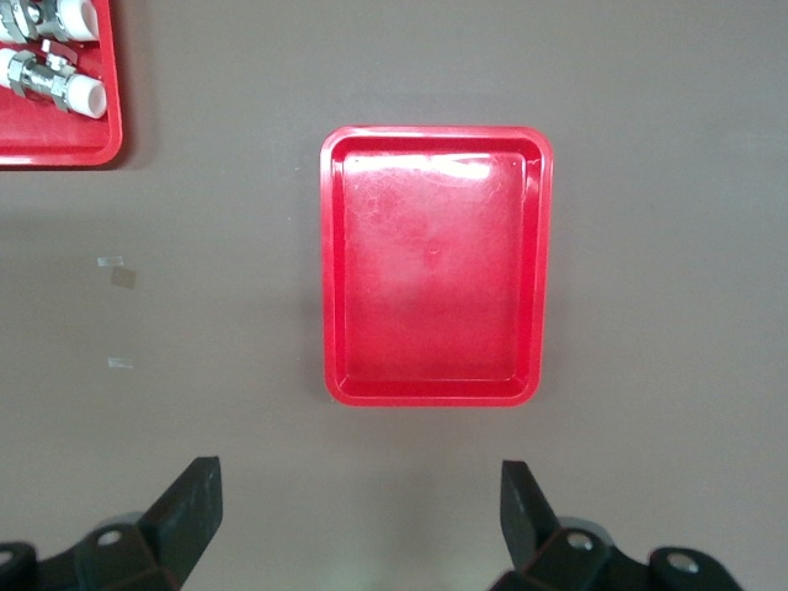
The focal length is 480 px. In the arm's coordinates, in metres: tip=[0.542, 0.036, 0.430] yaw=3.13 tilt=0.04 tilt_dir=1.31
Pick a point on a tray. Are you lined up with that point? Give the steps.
Tray: pixel (436, 212)
Spot straight below the gripper: (388, 293)
Error right in the image ≈ 0.060 m
Error up in the image ≈ 0.098 m
Image right, in the arm's axes = (cos(yaw), sin(yaw)) = (cos(3.13), sin(3.13)) = (-1.000, 0.012)
Image up, in the arm's axes = (-sin(yaw), cos(yaw)) = (-0.012, -1.000)
Move = error right × image right + error up × image up = 0.060 × (-1.000, 0.012) + 0.098 × (-0.012, -1.000) = (-0.061, -0.097) m
New position = tip + move = (0.542, 0.036) + (-0.061, -0.097) = (0.481, -0.061) m
Distance to move = √((-0.061)² + (-0.097)²) = 0.115 m
Lined up (within 0.02 m)? 0.115 ≥ 0.02, so no
